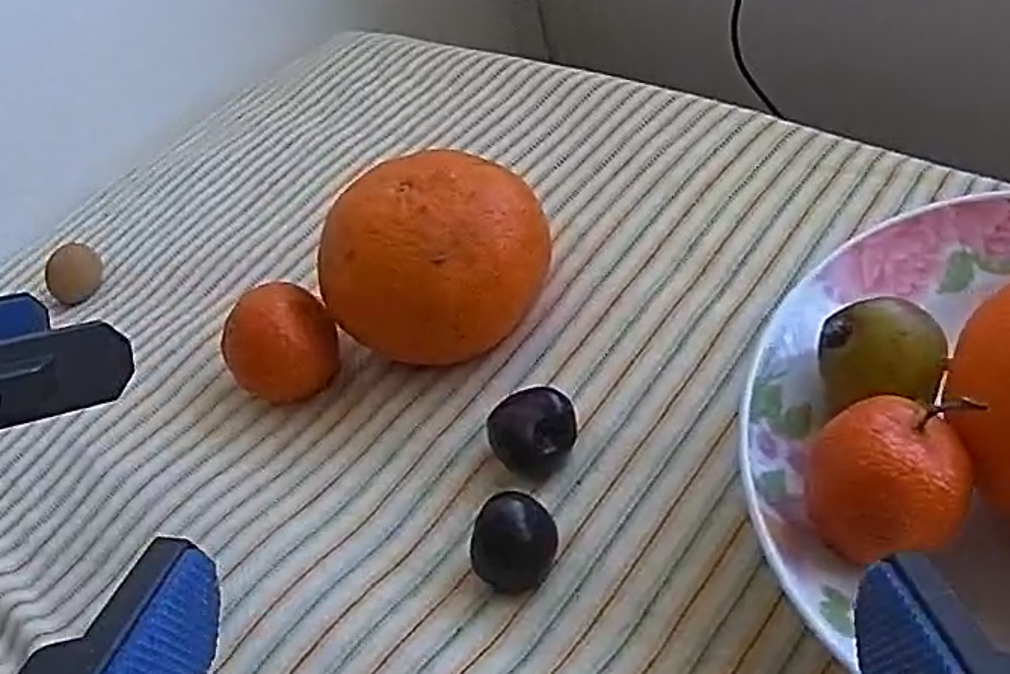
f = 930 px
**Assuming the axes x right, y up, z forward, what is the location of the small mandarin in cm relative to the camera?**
(-7.7, -1.0, 28.1)

